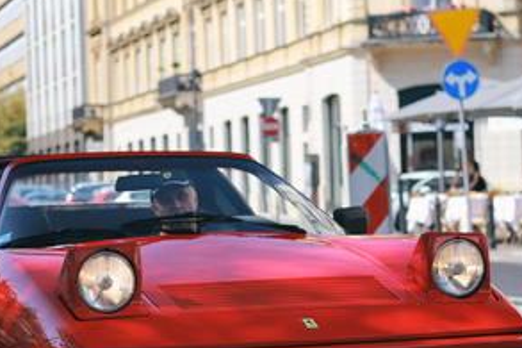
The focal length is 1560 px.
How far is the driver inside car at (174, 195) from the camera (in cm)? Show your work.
Endpoints: (150, 198), (198, 198)
Physical size ≈ 19.3 cm
Size in the image = 198 − 150 = 48 px
Distance = focal length × physical size / size in the image = 1560 × 19.3 / 48 = 627.2 cm
